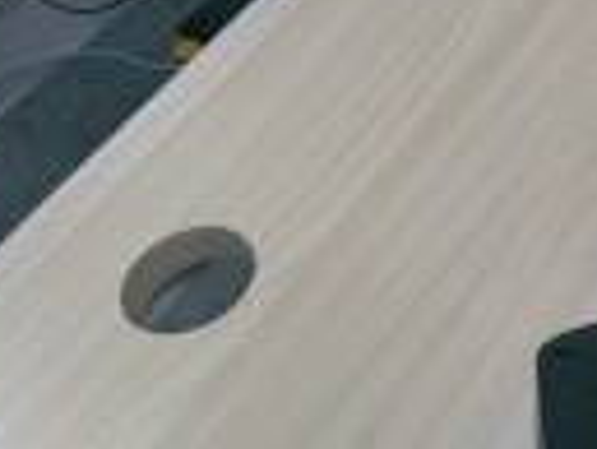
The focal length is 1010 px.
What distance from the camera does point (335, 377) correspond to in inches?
12.92

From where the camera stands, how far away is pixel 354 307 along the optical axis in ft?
1.137

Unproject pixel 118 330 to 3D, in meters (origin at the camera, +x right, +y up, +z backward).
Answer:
(-0.060, -0.038, -0.373)

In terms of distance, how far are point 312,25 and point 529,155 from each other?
138 mm

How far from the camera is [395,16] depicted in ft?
1.493

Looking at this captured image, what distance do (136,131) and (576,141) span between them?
0.609 feet

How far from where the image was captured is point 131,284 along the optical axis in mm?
389

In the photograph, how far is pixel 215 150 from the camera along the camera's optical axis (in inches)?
16.83

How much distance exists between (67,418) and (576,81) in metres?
0.223

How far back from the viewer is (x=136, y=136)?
0.449m

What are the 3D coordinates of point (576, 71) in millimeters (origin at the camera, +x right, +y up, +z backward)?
(110, 61, -395)

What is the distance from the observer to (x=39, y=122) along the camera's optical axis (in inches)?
66.73

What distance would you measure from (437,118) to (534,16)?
2.74 inches

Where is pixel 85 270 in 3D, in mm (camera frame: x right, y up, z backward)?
(-75, -18, -400)

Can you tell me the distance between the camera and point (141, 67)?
5.645 ft

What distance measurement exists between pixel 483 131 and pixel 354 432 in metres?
0.137

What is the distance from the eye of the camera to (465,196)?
0.366 meters
